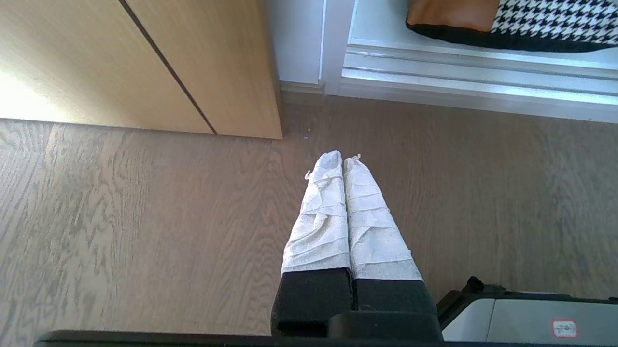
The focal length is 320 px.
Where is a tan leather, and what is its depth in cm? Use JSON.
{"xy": [451, 17], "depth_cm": 66.7}
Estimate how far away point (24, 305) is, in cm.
65.4
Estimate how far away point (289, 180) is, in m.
0.737
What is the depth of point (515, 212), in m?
0.730
